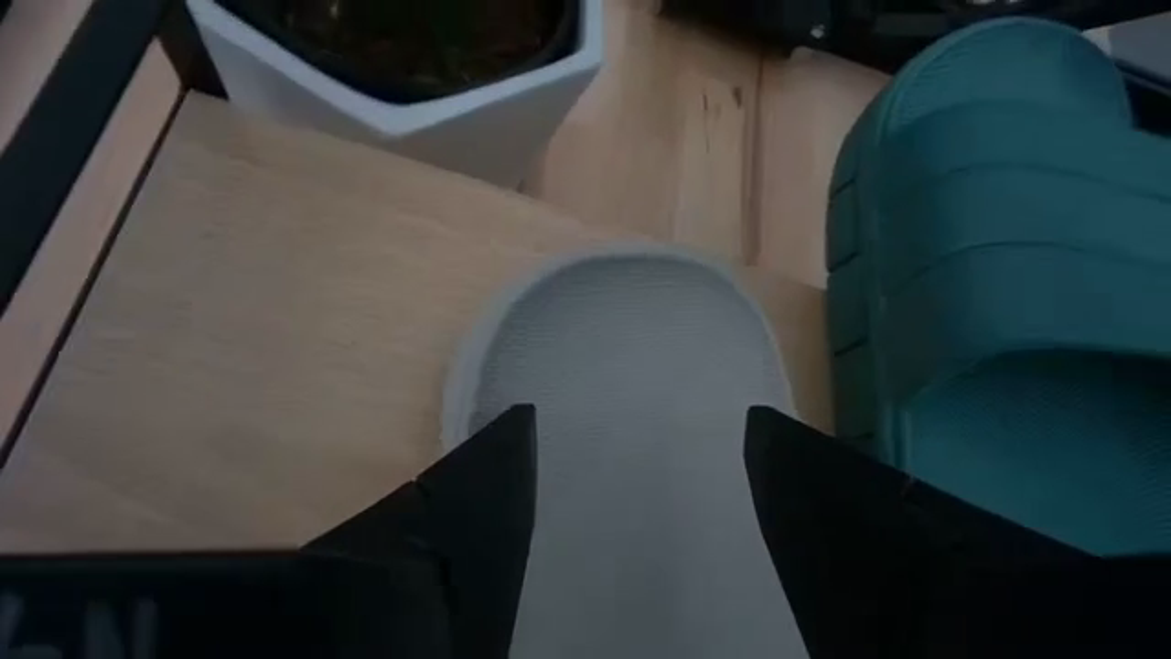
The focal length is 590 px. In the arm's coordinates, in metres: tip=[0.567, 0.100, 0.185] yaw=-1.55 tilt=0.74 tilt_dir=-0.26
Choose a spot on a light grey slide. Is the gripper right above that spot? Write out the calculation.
Light grey slide: pixel (632, 392)
Where the gripper would land: (600, 461)
Offset right in the picture ≈ 0.007 m
Offset up in the picture ≈ 0.016 m
Picture right, in the arm's axes = (cos(yaw), sin(yaw)) = (cos(-1.55), sin(-1.55)) = (0.021, -1.000)
Picture up, in the arm's axes = (-sin(yaw), cos(yaw)) = (1.000, 0.021)
Move = offset right · picture right + offset up · picture up = 0.007 · (0.021, -1.000) + 0.016 · (1.000, 0.021) = (0.016, -0.007) m
Goal = tip + move = (0.567, 0.100) + (0.016, -0.007) = (0.583, 0.093) m
Length of the move = √(0.016² + (-0.007)²) = 0.017 m
Lined up (within 0.02 m)? 0.017 < 0.02, so yes
